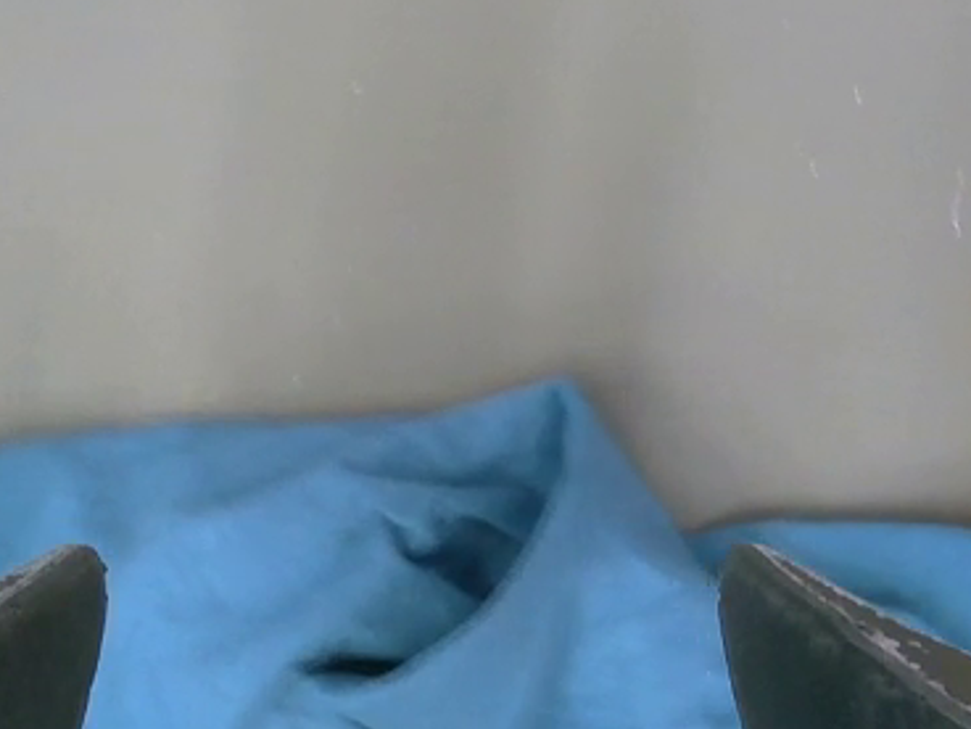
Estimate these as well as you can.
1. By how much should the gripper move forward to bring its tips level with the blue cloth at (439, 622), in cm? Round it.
That'd be 9 centimeters.
